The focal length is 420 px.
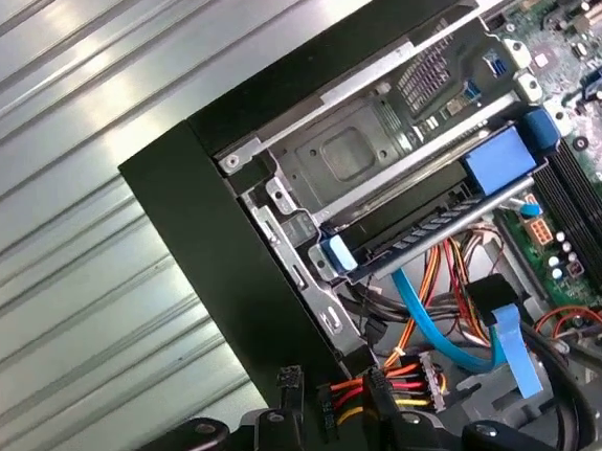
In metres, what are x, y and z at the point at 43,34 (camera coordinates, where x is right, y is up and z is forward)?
(-0.214, 0.159, 0.341)

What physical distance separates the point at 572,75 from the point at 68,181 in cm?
41.5

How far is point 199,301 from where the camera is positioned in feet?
1.142

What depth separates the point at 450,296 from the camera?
11.41 inches

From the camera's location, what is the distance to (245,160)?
17.6 centimetres

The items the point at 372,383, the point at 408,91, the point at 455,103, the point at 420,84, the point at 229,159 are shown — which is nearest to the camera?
the point at 372,383

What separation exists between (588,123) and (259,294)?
303 millimetres

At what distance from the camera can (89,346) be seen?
349 millimetres

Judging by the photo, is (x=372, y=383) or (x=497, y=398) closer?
(x=372, y=383)

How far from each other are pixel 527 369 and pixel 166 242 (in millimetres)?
144

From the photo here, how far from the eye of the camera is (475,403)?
0.284 meters

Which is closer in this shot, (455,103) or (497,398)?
(455,103)

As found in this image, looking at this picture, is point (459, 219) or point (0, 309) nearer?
point (459, 219)

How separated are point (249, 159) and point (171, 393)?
25.9cm

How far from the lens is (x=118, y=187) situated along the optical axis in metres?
0.348

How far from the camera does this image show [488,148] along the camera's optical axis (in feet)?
0.598

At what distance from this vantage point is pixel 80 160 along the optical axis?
13.63 inches

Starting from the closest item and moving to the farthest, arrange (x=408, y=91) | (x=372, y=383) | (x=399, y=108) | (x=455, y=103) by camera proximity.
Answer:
1. (x=372, y=383)
2. (x=455, y=103)
3. (x=408, y=91)
4. (x=399, y=108)

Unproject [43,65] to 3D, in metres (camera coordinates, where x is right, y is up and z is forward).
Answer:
(-0.215, 0.134, 0.342)

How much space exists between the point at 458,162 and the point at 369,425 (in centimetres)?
11.9

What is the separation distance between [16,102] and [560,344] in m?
0.468

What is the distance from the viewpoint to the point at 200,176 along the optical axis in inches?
6.70

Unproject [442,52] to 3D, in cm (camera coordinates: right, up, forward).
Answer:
(7.8, 9.5, 22.7)
